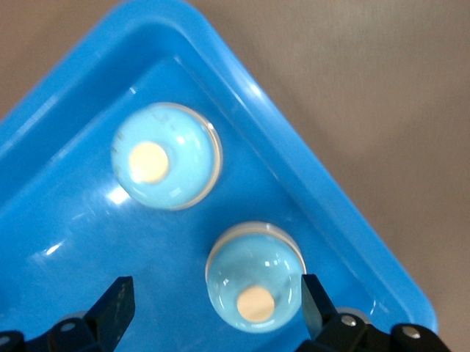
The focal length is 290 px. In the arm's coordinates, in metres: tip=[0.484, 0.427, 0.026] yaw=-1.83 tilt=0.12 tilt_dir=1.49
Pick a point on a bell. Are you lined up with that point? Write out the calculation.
Bell: at (255, 287)
Going straight down, the gripper lands at: (217, 280)
Gap right in the picture ≈ 0.022 m
Gap up in the picture ≈ 0.003 m
Picture right, in the arm's axes = (cos(yaw), sin(yaw)) = (cos(-1.83), sin(-1.83)) = (-0.256, -0.967)
Picture up, in the arm's axes = (-sin(yaw), cos(yaw)) = (0.967, -0.256)
Move = gap right * picture right + gap up * picture up = 0.022 * (-0.256, -0.967) + 0.003 * (0.967, -0.256) = (-0.003, -0.022) m
New position = tip + move = (0.484, 0.427) + (-0.003, -0.022) = (0.481, 0.405) m
Distance to move = sqrt((-0.003)^2 + (-0.022)^2) = 0.022 m
Lined up (within 0.02 m)? 0.022 >= 0.02, so no
